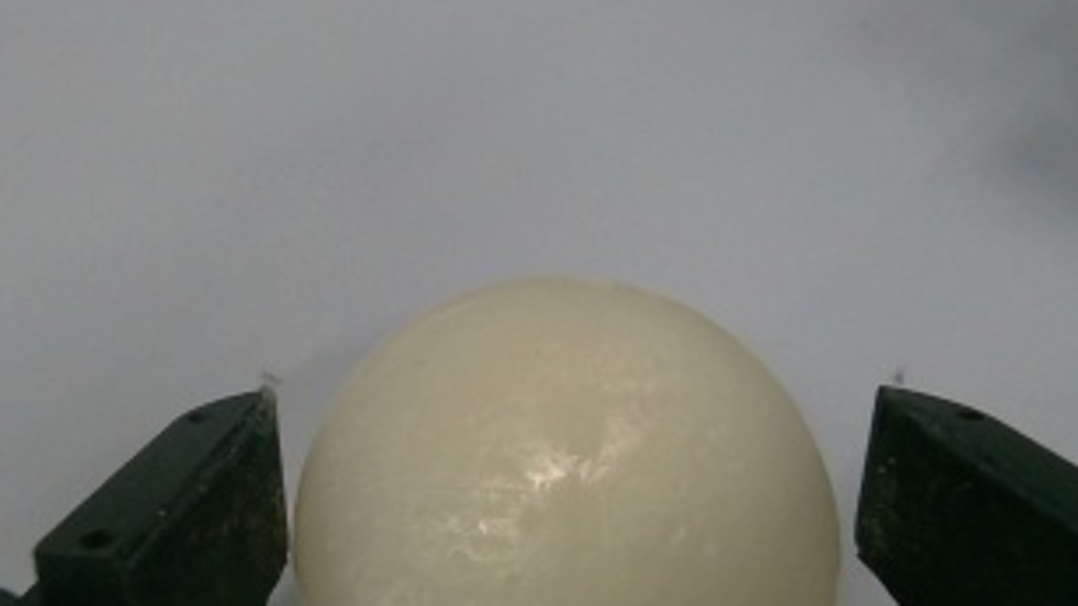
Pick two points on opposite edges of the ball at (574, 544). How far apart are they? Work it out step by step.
True size ≈ 6.3 cm
Edge pixels: (295, 544), (838, 544)
Size in pixels = 838 − 295 = 543 px
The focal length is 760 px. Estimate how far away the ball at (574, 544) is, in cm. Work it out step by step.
Depth = focal length × true size / size in pixels = 760 × 6.3 / 543 = 8.8 cm
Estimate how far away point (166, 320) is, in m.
0.134
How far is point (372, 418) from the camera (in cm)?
9.1
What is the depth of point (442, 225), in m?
0.145
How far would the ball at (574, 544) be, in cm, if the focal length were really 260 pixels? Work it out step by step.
Depth = focal length × true size / size in pixels = 260 × 6.3 / 543 = 3.0 cm
